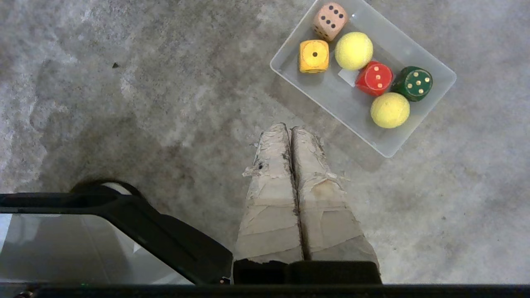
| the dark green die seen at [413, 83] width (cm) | 5.8 |
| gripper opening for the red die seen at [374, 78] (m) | 0.057 |
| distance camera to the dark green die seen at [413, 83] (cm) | 46.3 |
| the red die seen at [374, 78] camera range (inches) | 18.3 |
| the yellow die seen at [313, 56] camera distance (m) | 0.467 |
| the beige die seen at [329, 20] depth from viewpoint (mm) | 459 |
